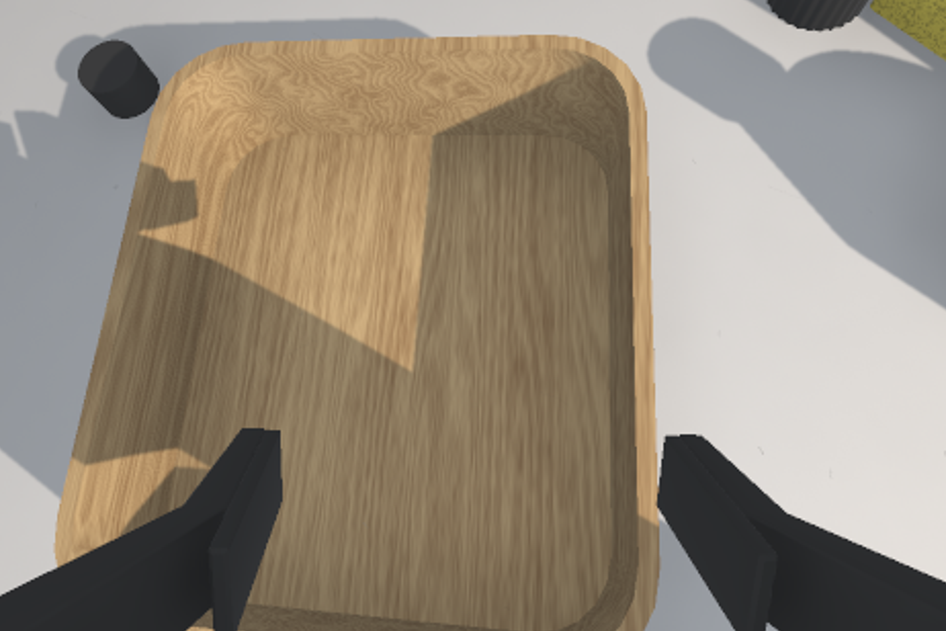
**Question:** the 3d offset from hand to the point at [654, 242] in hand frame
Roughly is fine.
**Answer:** 83 millimeters right, 8 millimeters up and 159 millimeters forward to reach the point at [654, 242].

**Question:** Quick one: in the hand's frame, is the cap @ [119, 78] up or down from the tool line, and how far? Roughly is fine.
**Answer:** About 72 millimeters up.

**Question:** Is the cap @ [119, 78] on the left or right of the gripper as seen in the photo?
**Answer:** That's left.

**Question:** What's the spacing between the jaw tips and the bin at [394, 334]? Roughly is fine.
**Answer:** Looks like 153 millimeters.

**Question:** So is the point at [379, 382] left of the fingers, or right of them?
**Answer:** Going by the photo, left.

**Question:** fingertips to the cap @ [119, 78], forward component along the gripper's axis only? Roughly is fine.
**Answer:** Something like 213 millimeters.

